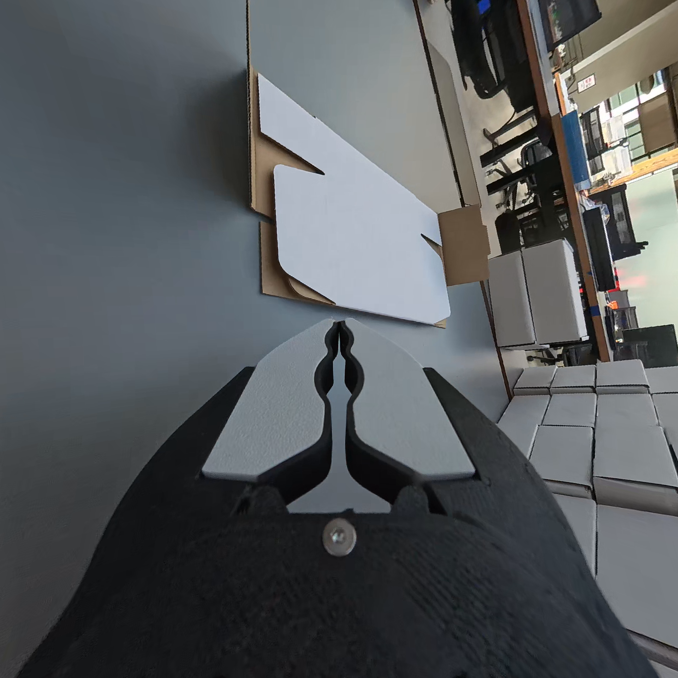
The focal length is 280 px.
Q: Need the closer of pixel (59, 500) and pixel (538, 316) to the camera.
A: pixel (59, 500)
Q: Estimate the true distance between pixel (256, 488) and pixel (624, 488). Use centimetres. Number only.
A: 33.5
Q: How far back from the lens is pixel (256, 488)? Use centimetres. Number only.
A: 6.2
